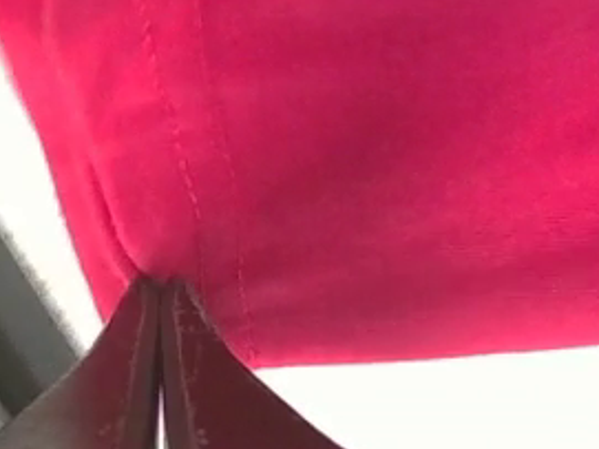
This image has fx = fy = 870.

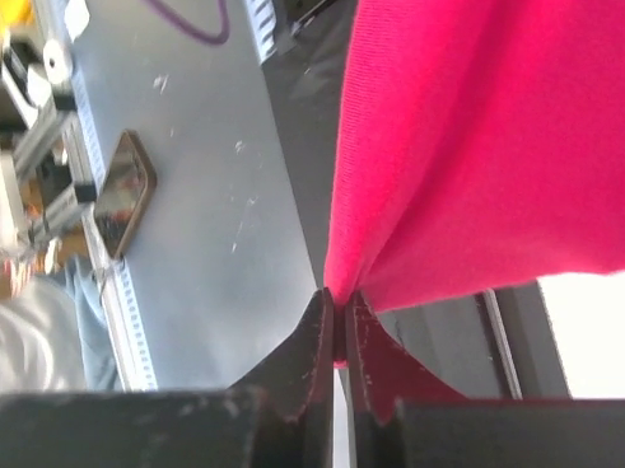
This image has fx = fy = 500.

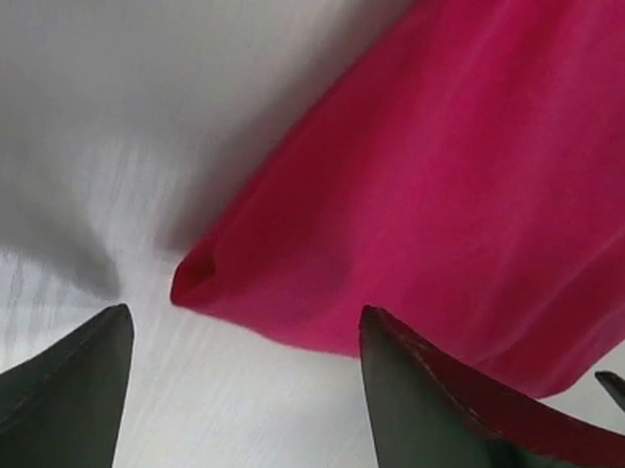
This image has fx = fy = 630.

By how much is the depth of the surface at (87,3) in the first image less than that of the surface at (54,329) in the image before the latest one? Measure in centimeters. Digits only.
67.3
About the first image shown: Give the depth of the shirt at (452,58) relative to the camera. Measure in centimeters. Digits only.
12.5
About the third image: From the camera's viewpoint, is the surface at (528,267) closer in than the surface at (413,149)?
nope
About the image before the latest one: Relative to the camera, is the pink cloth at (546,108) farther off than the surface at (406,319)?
nope
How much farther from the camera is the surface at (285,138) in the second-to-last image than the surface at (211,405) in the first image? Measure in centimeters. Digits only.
28.0
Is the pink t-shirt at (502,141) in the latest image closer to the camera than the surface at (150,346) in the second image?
yep
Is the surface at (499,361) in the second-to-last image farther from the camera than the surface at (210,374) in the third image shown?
yep
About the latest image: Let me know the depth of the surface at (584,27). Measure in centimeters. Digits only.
13.8
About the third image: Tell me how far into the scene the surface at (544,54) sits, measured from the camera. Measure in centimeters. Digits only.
13.8
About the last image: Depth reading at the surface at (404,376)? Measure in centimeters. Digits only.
10.4
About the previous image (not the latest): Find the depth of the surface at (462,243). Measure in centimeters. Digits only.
17.2
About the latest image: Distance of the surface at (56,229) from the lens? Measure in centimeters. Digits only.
12.0
